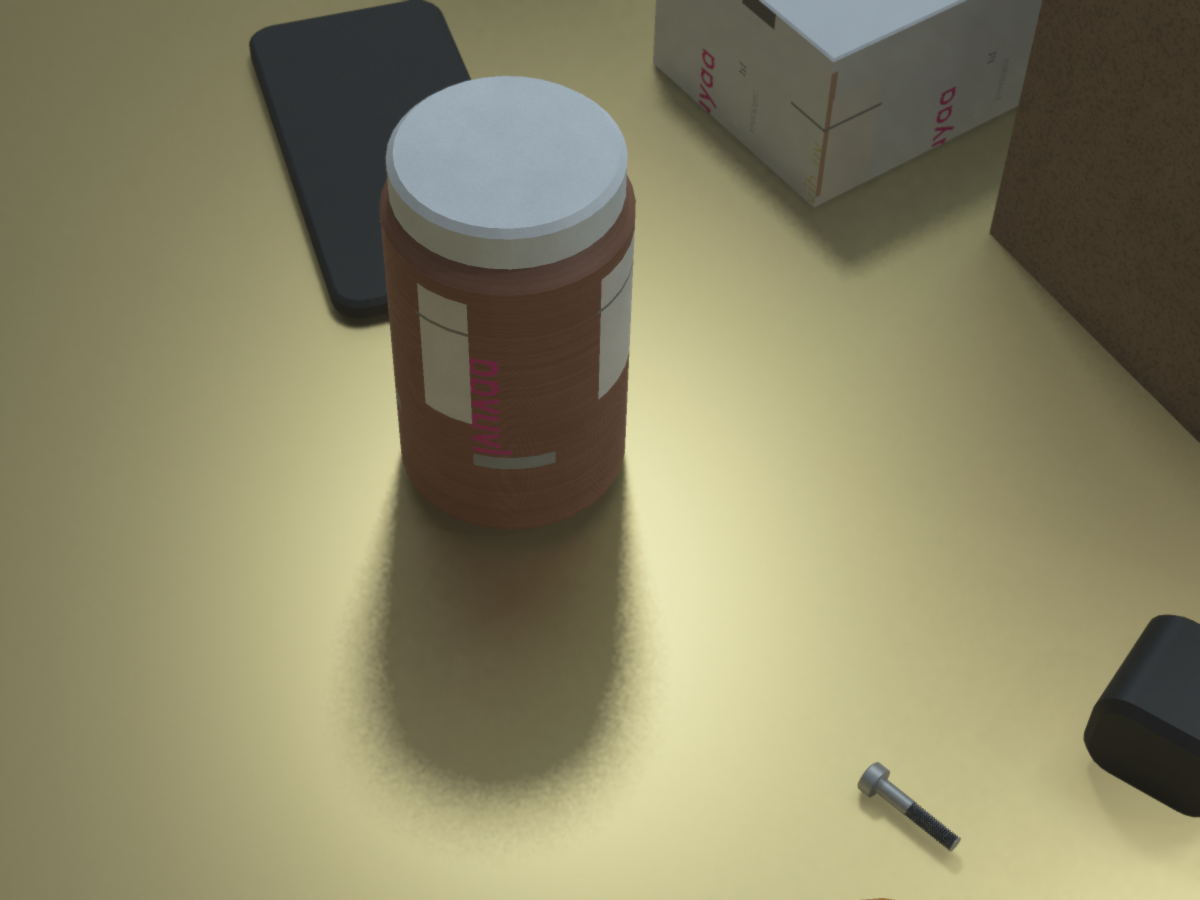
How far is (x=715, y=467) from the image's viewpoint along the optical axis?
648 mm

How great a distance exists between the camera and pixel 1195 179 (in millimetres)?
609

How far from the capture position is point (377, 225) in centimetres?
70.4

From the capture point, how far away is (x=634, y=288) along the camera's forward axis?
69.8 centimetres

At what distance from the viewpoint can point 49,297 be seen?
2.266 feet

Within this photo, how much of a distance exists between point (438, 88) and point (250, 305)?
121 mm

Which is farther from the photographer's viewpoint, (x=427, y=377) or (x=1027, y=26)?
(x=1027, y=26)

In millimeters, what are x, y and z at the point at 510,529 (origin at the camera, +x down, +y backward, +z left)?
(24, -622, 27)

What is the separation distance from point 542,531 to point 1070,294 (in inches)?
8.00

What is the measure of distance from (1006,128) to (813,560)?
22.0 centimetres

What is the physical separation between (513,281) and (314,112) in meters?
0.228

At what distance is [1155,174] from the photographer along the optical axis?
2.051ft

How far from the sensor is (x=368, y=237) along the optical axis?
0.700m

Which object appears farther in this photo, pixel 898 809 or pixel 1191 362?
pixel 1191 362

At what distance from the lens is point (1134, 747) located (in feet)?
1.835

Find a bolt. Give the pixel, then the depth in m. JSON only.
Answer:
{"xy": [905, 804], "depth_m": 0.562}

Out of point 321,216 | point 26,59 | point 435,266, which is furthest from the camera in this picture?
point 26,59

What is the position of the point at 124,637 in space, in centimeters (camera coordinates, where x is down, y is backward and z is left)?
(5.6, -60.1, 14.1)
